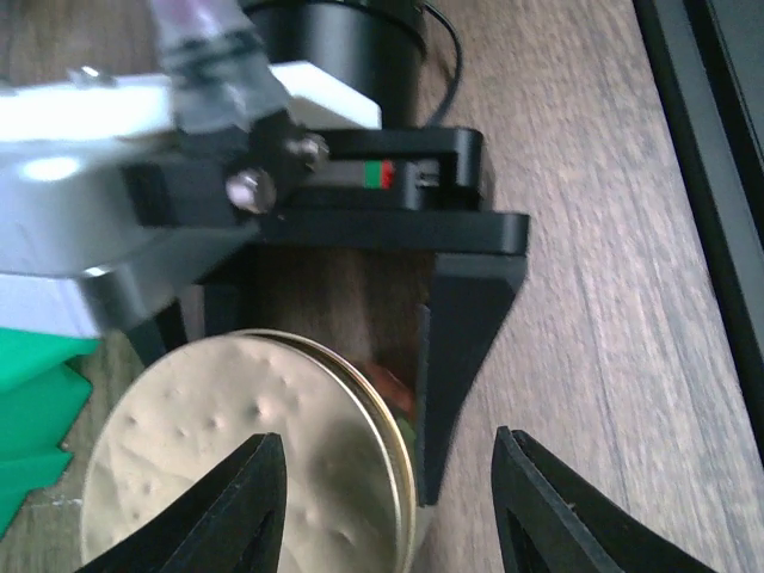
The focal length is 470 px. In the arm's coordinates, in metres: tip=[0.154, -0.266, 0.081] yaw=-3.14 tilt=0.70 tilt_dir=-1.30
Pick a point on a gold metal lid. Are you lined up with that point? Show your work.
Gold metal lid: pixel (221, 390)
Spot straight below the gripper: (403, 453)
Gap right in the picture ≈ -0.043 m
Gap up in the picture ≈ 0.015 m
Picture right, in the arm's axes = (cos(yaw), sin(yaw)) = (cos(-3.14), sin(-3.14)) = (-1.000, -0.002)
Picture up, in the arm's axes = (-sin(yaw), cos(yaw)) = (0.002, -1.000)
Move = gap right × picture right + gap up × picture up = -0.043 × (-1.000, -0.002) + 0.015 × (0.002, -1.000) = (0.043, -0.015) m
Target = tip + move = (0.154, -0.266) + (0.043, -0.015) = (0.197, -0.281) m
Distance to move = √(0.043² + (-0.015)²) = 0.046 m
Lined up (within 0.02 m)? 0.046 ≥ 0.02, so no
